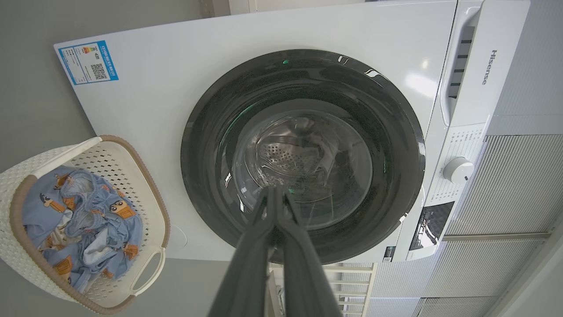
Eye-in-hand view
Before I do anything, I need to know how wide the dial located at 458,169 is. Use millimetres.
Something like 51mm.

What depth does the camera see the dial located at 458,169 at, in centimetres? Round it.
Depth: 41cm.

